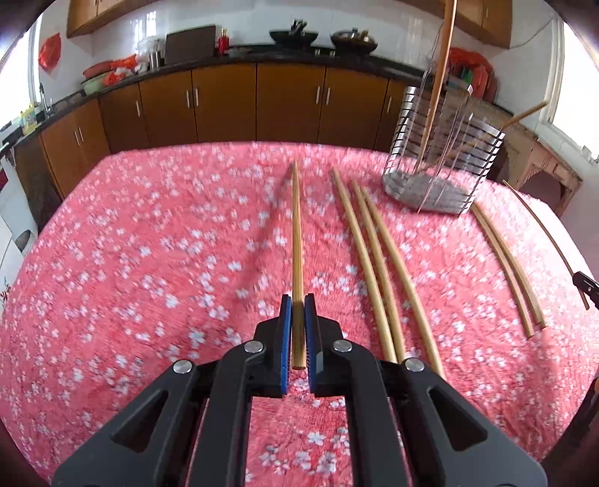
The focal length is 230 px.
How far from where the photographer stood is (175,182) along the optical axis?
25.3 centimetres

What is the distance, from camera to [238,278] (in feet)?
0.56

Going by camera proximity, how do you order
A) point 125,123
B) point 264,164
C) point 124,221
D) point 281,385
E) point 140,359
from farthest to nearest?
point 125,123 > point 264,164 > point 124,221 > point 140,359 > point 281,385

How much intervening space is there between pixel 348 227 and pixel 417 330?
11.5 cm

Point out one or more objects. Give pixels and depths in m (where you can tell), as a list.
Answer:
- steel slatted holder [446, 161]
- pink flowered cloth [150, 244]: 0.184 m
- wooden chopstick [296, 232]

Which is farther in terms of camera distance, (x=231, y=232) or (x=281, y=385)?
(x=231, y=232)

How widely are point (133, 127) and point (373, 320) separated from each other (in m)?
1.68

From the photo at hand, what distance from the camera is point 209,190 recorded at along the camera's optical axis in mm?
245

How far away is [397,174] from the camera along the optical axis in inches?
11.12

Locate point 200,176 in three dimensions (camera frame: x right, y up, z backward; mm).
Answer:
(-124, 85, -265)

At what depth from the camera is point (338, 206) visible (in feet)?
0.79

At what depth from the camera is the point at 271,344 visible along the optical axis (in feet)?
0.26

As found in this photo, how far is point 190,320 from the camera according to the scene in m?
0.14

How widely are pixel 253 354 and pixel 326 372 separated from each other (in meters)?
0.03

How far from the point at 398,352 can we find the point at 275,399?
0.09 metres

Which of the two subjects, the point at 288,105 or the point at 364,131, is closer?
the point at 288,105

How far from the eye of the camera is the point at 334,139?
1314mm

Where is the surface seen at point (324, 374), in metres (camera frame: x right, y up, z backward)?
(0.008, -0.042, -0.065)
